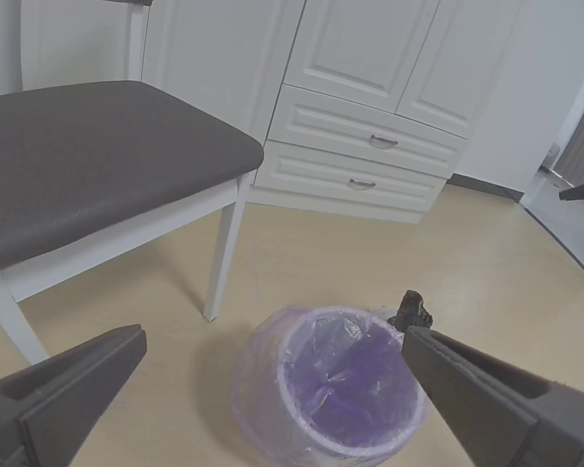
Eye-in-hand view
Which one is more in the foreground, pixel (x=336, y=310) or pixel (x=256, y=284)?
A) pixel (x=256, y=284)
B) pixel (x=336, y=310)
B
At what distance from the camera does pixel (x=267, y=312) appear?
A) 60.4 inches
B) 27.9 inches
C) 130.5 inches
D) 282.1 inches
B
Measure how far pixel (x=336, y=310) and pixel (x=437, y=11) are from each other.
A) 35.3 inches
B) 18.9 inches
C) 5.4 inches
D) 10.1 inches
A
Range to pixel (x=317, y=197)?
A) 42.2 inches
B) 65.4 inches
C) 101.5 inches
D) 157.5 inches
A
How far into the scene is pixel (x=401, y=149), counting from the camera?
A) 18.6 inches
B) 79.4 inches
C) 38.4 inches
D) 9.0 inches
C
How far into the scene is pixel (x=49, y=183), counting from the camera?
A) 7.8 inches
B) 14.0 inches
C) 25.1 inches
A
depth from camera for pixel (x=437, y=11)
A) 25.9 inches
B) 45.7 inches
A
